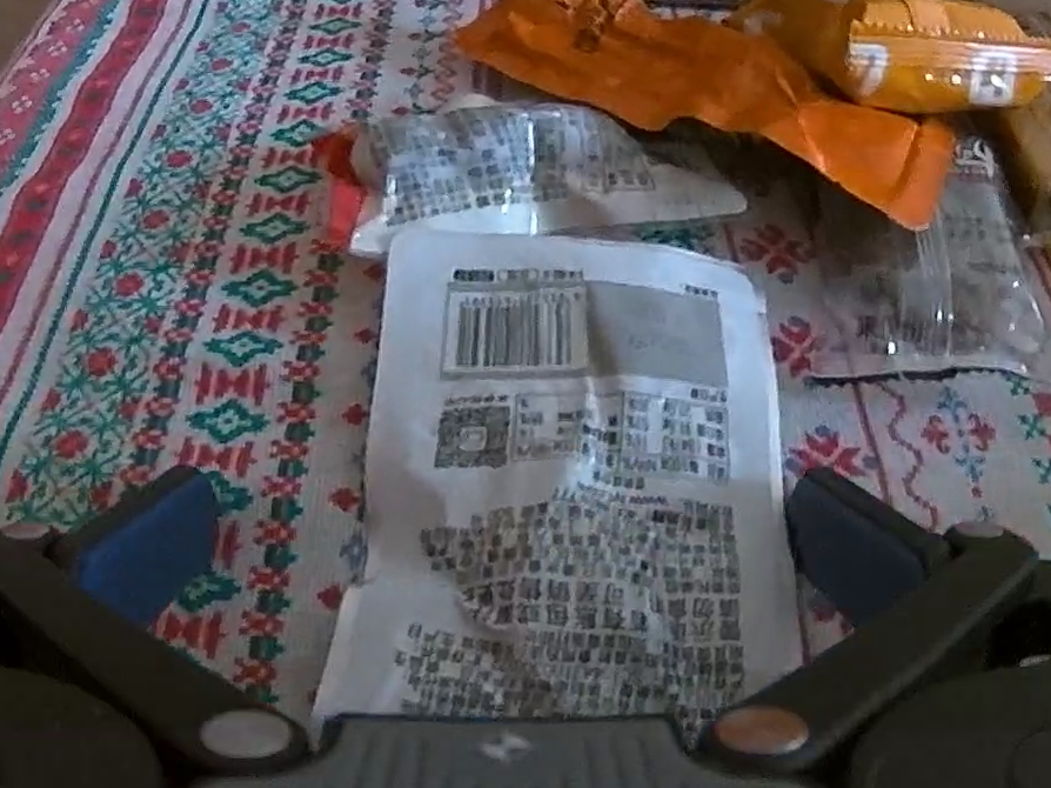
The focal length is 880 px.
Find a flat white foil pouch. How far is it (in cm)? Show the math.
Location: (574, 456)
Edge pixels: (365, 464), (780, 465)
Size in the image = sqrt((780 - 365)^2 + (465 - 464)^2) = 415 px
Actual size ≈ 7.5 cm
Depth = focal length * actual size / size in the image = 880 * 7.5 / 415 = 15.9 cm
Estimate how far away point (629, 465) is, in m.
0.148
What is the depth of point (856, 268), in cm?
17.6
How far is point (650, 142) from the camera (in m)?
0.204
